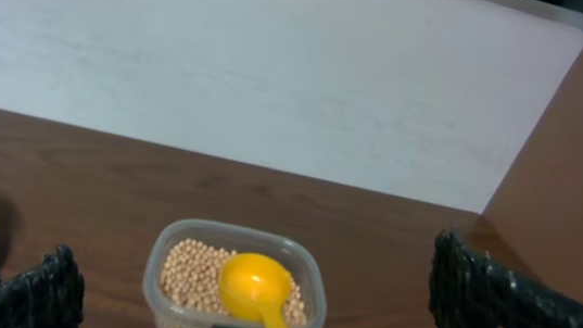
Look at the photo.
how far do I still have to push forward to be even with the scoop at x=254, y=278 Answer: About 0.175 m along the axis.
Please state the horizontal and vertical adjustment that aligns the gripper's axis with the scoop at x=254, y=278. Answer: The gripper should go 0.005 m to the right and 0.168 m down.
